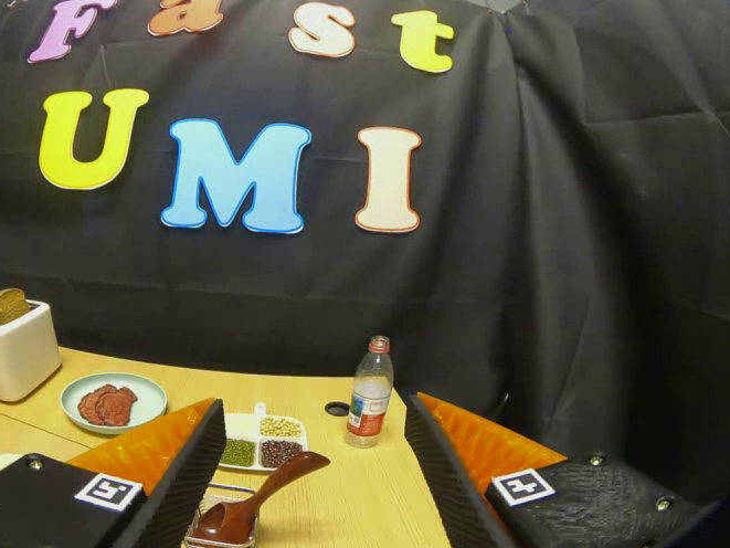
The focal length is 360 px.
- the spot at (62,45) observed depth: 0.511 m.
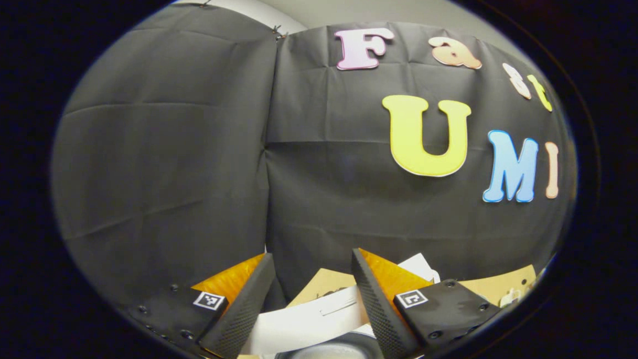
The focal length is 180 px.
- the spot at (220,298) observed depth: 0.065 m.
